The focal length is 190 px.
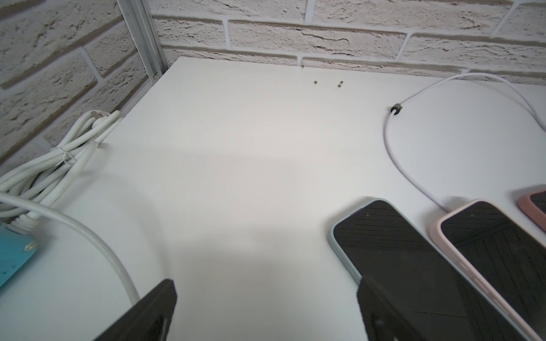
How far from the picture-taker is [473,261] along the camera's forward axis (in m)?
0.160

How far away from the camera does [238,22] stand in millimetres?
356

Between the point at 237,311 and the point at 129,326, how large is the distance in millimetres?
101

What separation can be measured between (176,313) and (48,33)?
13.23 inches

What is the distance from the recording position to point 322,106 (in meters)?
0.307

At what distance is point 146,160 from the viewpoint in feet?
0.754

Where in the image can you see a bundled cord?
(59,159)

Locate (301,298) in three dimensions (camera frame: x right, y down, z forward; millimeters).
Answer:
(25, 89, 148)

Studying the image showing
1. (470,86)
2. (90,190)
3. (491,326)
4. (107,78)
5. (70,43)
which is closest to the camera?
(491,326)

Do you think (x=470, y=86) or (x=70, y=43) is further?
(x=470, y=86)

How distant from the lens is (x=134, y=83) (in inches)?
14.71

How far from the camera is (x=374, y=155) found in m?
0.243

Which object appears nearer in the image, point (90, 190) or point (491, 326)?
point (491, 326)

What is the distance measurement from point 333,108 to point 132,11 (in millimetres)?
387

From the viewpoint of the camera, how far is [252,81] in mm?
353

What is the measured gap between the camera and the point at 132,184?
0.681 feet

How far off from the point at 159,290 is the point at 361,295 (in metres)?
0.093

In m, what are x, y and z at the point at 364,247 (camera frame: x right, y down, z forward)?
(0.082, 0.058, 0.165)
